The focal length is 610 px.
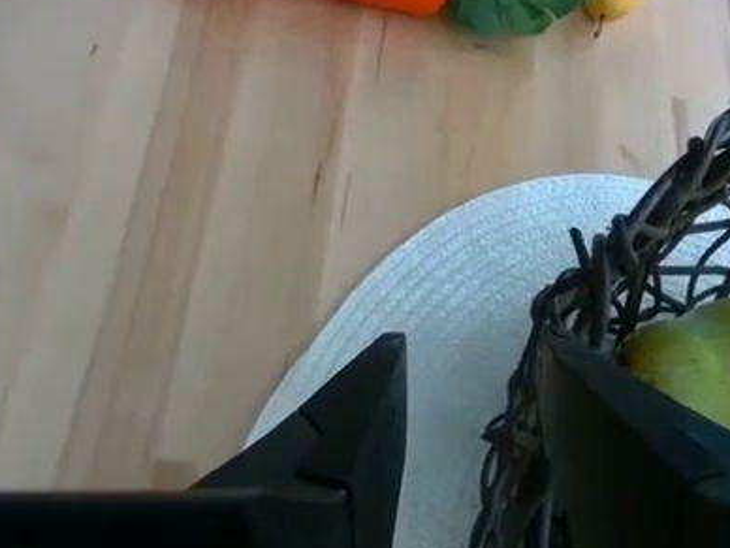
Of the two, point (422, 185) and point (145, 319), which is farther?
point (422, 185)

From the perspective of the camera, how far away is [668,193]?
15.5cm

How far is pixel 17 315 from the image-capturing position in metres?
0.207

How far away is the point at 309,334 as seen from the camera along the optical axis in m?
0.227

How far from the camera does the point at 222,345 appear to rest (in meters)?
0.219

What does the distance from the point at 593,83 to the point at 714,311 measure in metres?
0.159

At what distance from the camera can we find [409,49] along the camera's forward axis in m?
0.283

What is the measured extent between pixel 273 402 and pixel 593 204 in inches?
6.78

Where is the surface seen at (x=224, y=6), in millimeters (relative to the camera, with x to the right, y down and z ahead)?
(-58, -113, 265)

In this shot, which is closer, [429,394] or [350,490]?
[350,490]

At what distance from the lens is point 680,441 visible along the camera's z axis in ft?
0.206

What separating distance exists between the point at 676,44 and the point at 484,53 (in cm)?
13.3

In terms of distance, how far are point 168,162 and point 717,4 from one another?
1.139 feet

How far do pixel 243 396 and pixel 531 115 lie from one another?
0.611 ft

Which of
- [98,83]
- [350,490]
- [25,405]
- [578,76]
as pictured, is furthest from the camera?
[578,76]

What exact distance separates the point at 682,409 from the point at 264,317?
0.172 meters

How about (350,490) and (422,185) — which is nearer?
(350,490)

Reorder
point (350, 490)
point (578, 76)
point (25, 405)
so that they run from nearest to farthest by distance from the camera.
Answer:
point (350, 490), point (25, 405), point (578, 76)

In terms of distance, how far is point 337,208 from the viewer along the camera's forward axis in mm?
248

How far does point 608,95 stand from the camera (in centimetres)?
30.9

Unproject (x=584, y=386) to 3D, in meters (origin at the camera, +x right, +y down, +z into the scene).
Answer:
(0.029, 0.015, 0.079)

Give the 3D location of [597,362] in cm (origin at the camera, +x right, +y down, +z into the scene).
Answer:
(3.4, 1.3, 8.7)

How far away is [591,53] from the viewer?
315 mm
